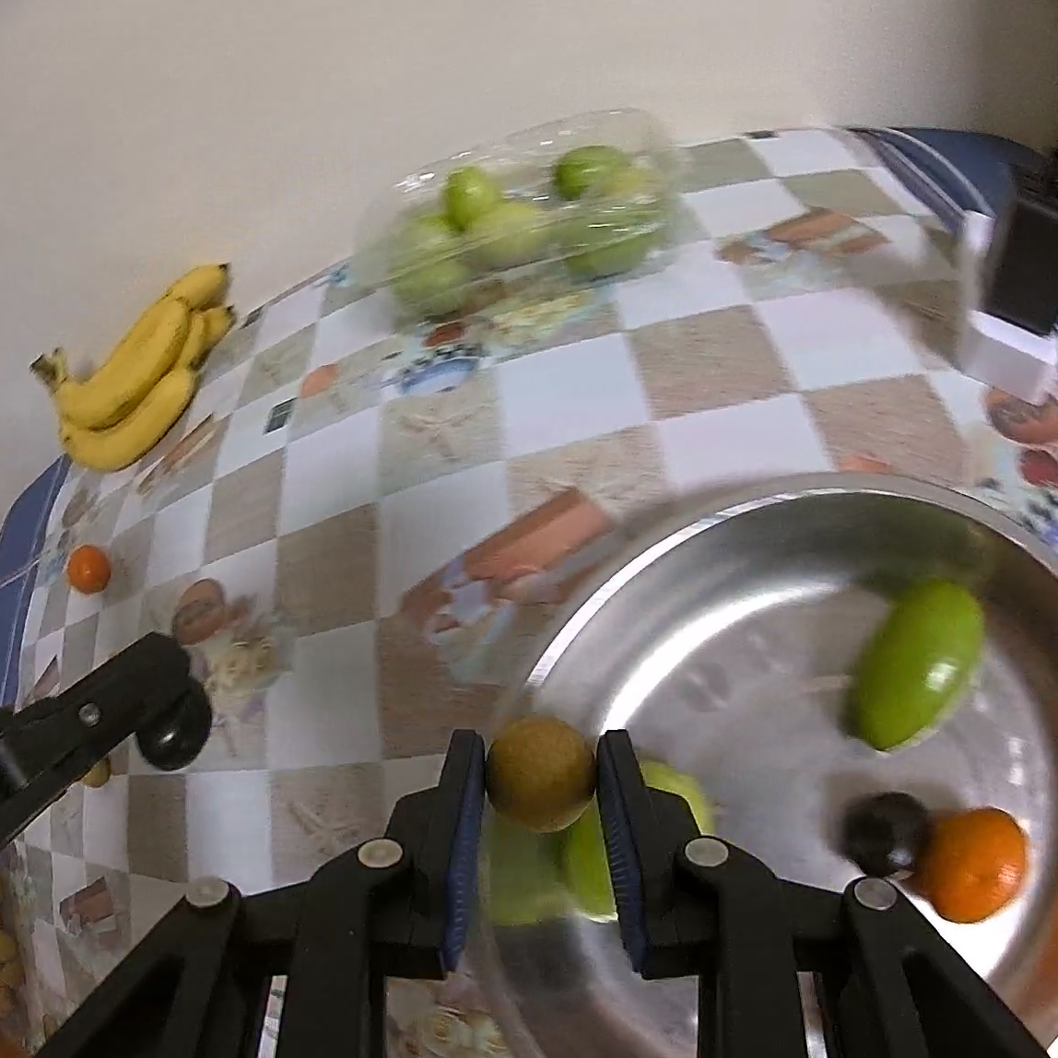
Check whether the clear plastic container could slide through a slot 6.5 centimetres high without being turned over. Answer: yes
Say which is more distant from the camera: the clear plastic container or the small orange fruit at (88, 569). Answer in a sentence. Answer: Between the small orange fruit at (88, 569) and the clear plastic container, the one that lies farther from the camera is the small orange fruit.
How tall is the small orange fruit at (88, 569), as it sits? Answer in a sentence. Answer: As it sits, the small orange fruit at (88, 569) is 3.1 centimetres tall.
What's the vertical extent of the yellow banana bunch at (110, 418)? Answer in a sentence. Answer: As it sits, the yellow banana bunch at (110, 418) is 7.2 centimetres tall.
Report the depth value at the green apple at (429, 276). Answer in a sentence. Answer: The green apple at (429, 276) lies at roughly 26.7 centimetres from the camera.
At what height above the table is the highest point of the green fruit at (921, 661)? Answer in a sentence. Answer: Measured up from the table, the highest point of the green fruit at (921, 661) is at 3.4 centimetres.
